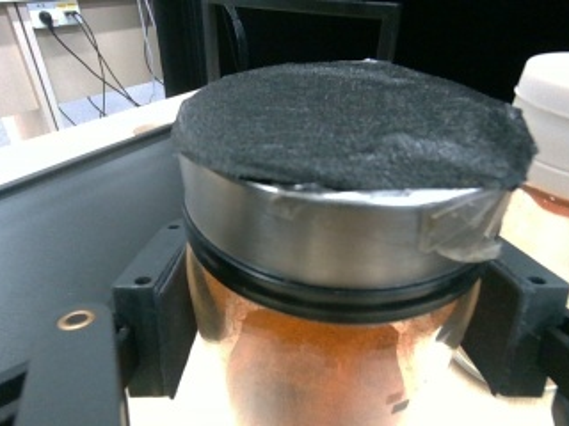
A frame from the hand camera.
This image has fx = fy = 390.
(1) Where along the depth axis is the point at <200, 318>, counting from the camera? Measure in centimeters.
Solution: Roughly 8.4 cm from the viewpoint.
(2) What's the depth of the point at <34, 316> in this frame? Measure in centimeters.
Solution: It's roughly 23.6 cm from the lens.
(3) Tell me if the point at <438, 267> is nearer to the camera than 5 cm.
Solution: no
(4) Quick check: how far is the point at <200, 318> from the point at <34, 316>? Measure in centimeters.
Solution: The distance is about 20.7 cm.
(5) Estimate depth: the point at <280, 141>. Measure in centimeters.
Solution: That's 6.5 cm.
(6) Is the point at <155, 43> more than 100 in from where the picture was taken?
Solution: no
